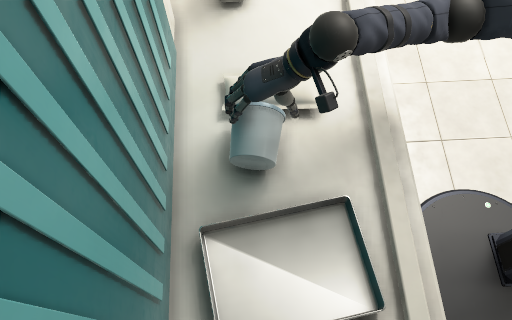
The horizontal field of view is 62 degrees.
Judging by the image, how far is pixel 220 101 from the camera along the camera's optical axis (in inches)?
38.31

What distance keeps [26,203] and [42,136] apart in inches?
2.49

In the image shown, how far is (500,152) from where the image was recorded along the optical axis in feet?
6.316

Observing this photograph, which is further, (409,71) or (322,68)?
(409,71)

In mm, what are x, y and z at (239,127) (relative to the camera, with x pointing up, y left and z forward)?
(64, 32, 840)

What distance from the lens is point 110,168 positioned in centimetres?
49.2

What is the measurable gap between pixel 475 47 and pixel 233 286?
1.968 metres

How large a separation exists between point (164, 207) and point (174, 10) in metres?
0.569

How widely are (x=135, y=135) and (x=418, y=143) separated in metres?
1.617

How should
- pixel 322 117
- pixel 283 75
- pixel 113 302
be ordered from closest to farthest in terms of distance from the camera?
pixel 113 302 → pixel 283 75 → pixel 322 117

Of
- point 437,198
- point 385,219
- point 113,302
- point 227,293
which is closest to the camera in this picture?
point 113,302

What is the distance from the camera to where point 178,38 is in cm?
104.9

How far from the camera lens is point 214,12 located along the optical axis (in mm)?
1083

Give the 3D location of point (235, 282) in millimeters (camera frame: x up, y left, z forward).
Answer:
(-230, 39, 803)

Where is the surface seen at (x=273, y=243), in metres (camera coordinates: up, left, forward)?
(-0.163, -0.034, 0.834)

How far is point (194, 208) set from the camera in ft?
2.845

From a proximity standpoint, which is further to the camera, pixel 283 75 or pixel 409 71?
pixel 409 71

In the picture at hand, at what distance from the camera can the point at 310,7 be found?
1.089 meters

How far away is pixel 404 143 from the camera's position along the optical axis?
928 millimetres

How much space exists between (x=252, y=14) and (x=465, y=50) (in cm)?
153.3

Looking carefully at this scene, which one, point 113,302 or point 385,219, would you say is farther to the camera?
point 385,219

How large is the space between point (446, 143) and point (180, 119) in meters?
1.433

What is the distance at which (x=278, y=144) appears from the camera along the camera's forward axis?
0.859 metres
